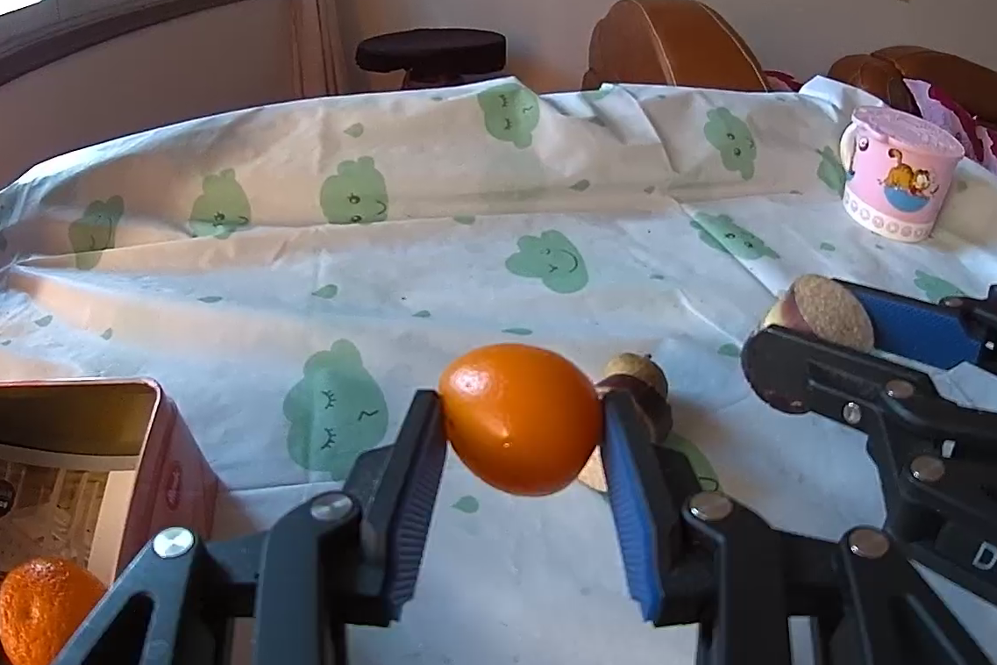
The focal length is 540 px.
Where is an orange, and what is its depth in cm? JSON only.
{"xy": [519, 407], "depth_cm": 10.6}
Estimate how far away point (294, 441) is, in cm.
18.6
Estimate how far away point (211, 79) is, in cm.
151.3
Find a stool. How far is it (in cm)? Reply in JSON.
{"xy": [431, 55], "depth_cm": 184.3}
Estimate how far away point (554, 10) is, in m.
2.229
